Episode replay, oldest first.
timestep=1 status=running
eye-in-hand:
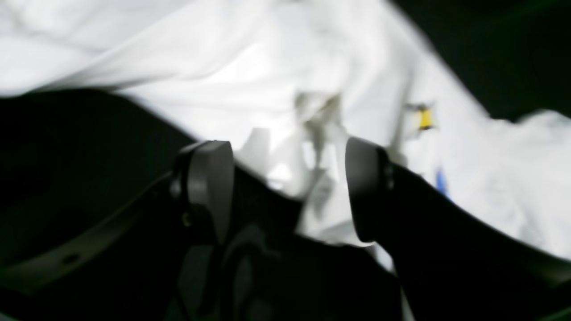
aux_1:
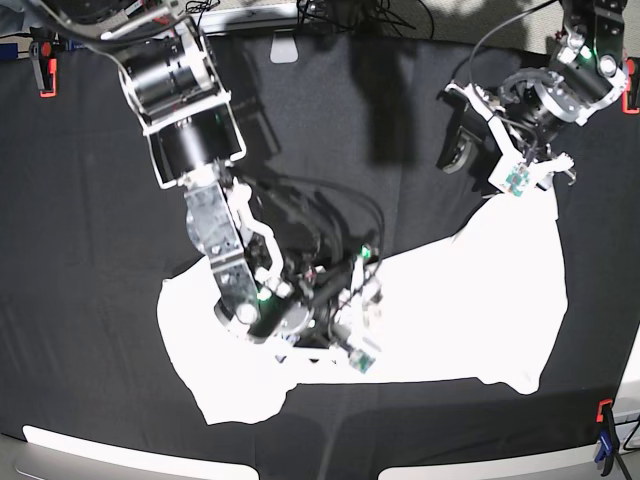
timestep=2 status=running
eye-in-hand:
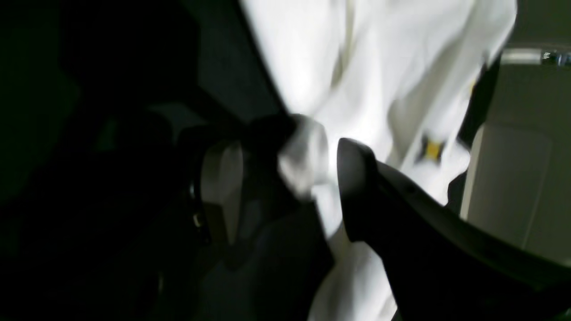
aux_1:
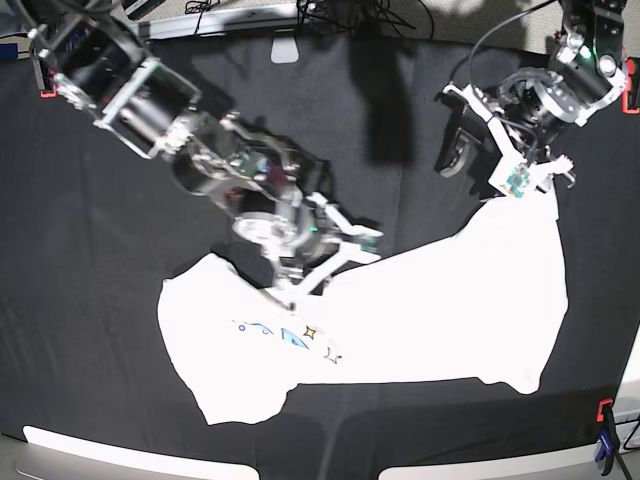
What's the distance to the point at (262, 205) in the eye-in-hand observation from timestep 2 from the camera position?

Around 129 millimeters.

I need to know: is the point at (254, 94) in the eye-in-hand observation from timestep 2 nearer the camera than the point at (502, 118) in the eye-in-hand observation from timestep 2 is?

Yes.

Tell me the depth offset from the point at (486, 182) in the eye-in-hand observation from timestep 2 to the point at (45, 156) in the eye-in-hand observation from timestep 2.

Around -424 millimeters.

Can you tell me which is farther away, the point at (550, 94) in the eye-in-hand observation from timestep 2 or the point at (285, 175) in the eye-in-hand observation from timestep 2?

The point at (550, 94) in the eye-in-hand observation from timestep 2.

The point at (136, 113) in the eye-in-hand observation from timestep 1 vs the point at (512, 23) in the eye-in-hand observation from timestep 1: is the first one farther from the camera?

No.

